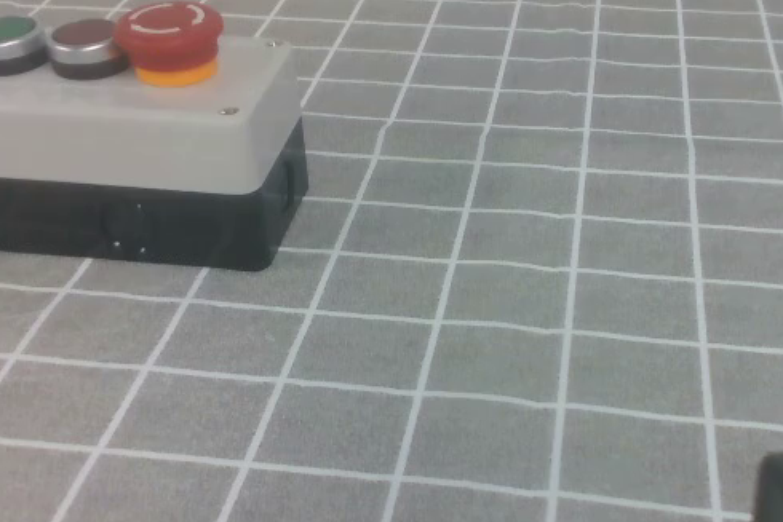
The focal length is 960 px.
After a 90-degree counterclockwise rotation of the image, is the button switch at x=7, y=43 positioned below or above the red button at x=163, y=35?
below

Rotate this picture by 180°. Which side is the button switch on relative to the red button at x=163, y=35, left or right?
right

